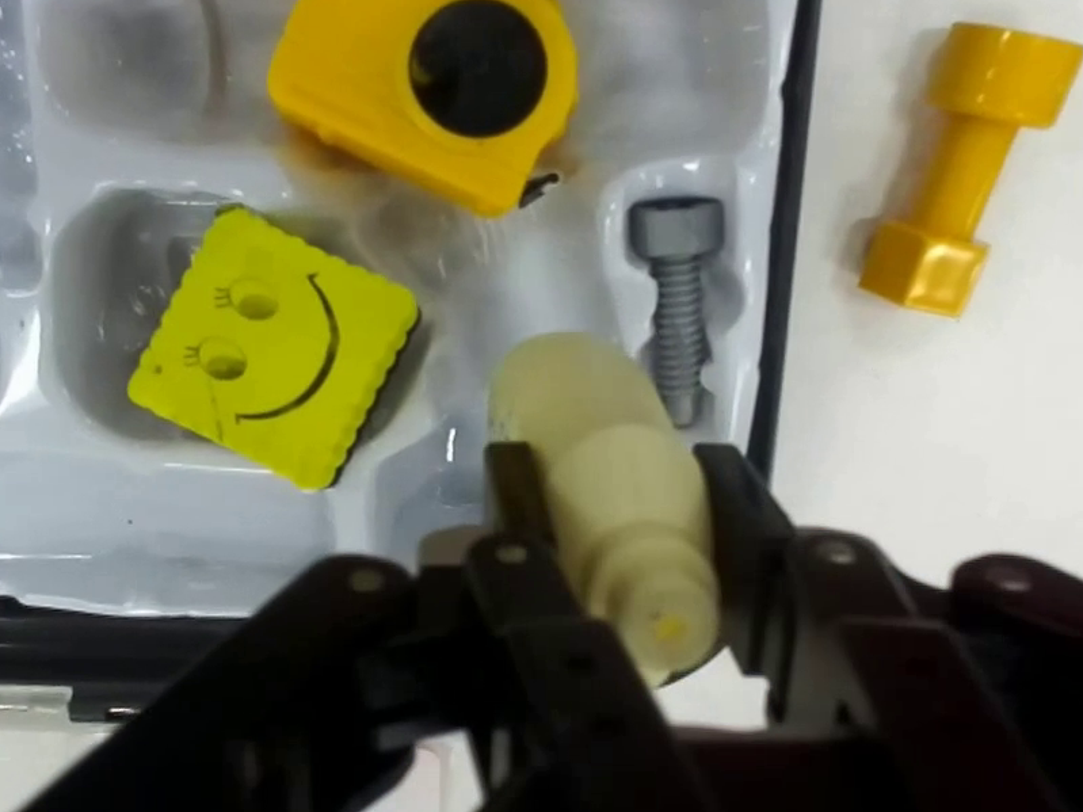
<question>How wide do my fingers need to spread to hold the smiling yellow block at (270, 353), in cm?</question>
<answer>5 cm.</answer>
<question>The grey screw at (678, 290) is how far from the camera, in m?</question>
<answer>0.22 m.</answer>
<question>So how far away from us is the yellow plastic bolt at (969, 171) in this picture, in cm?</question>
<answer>24 cm.</answer>
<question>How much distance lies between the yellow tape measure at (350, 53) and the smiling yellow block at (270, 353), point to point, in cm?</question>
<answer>7 cm.</answer>
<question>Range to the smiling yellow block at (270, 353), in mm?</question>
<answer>219 mm.</answer>
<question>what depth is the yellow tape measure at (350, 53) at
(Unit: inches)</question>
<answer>8 in.</answer>
